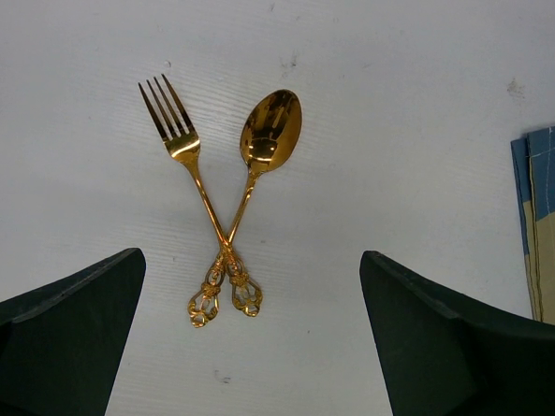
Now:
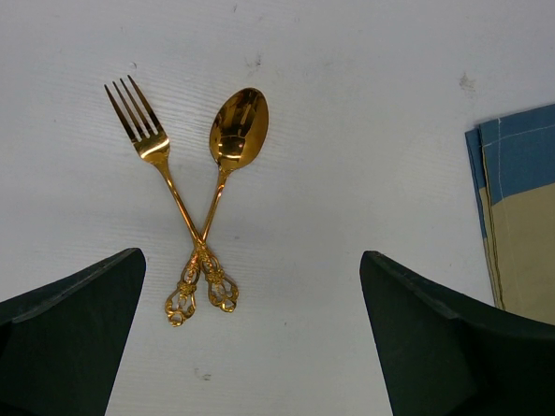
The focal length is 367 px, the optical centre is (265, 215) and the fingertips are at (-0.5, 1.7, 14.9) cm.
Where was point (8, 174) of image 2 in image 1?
[43, 168]
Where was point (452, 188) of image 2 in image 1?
[493, 200]
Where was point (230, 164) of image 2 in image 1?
[260, 167]
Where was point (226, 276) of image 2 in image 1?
[251, 279]
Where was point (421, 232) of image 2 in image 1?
[457, 245]
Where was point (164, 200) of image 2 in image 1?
[193, 200]
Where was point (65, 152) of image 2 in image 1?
[98, 149]
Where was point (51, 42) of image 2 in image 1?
[88, 40]
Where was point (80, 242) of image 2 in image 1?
[108, 238]
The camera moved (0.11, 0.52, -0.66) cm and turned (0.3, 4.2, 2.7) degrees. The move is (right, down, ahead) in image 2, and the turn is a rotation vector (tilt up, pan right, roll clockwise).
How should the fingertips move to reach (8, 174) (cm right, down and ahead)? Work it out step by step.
Match in image 1: (43, 168)
Lens distortion: small
With the camera's turn undone = (43, 168) rotated by (-0.3, -4.2, -2.7) degrees = (3, 179)
Disparity in x = 3 - 8 = -5 px, too small to triangulate
Estimated depth ≈ 27.0 cm
Right of the camera ≈ -19.2 cm
Down from the camera ≈ -3.1 cm
Offset = (right, down, depth) - fingertips = (-19.2, -3.1, 27.0) - (-0.5, 1.7, 14.9) = (-18.7, -4.8, 12.1) cm
Would the fingertips close on that exact spot? no
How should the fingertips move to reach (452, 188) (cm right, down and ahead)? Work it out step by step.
Match in image 1: (493, 200)
Lens distortion: small
With the camera's turn undone = (493, 200) rotated by (-0.3, -4.2, -2.7) degrees = (456, 193)
Disparity in y = 193 - 188 = 5 px, too small to triangulate
Estimated depth ≈ 34.0 cm
Right of the camera ≈ 17.5 cm
Down from the camera ≈ -2.5 cm
Offset = (right, down, depth) - fingertips = (17.5, -2.5, 34.0) - (-0.5, 1.7, 14.9) = (18.0, -4.2, 19.1) cm
Would the fingertips close on that exact spot? no
